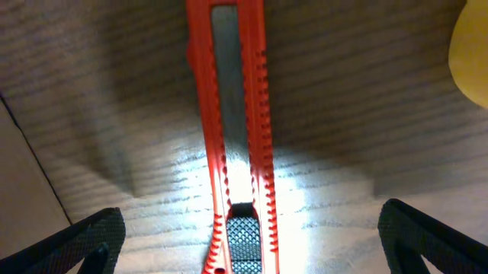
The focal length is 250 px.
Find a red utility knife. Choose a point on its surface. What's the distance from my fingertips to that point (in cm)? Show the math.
Where the fingertips would meet: at (241, 226), depth ≈ 9.5 cm
Red utility knife: at (238, 114), depth ≈ 9.3 cm
Forward = object depth − fingertip depth = 9.3 − 9.5 = -0.2 cm
Right of the fingertips ≈ -0.1 cm
Down from the fingertips ≈ -4.3 cm
Distance = √(forward² + right² + down²) = √((-0.2)² + (-0.1)² + (-4.3)²) = 4.3 cm
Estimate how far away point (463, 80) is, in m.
0.085
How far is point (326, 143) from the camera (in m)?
0.099
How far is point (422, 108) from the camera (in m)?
0.093
